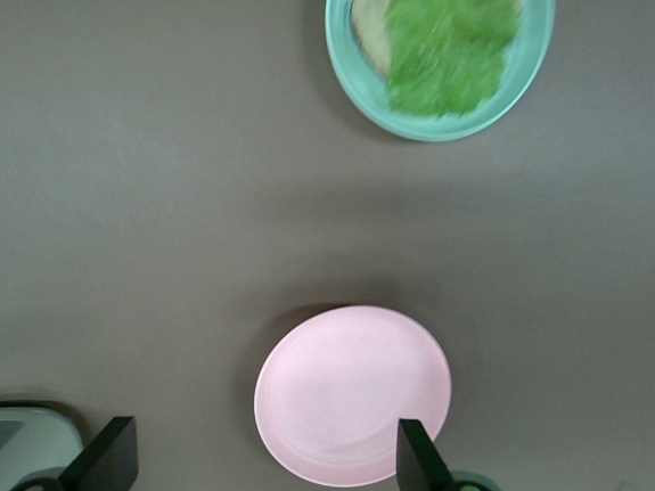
<question>For the next grasp on the pink plate at (352, 394), shift left or shift right?</question>
<answer>Right</answer>
<question>Given the gripper's current pointing direction, how far ahead of the fingertips is the pink plate at (352, 394) (m)?</question>
<answer>Approx. 0.290 meters</answer>
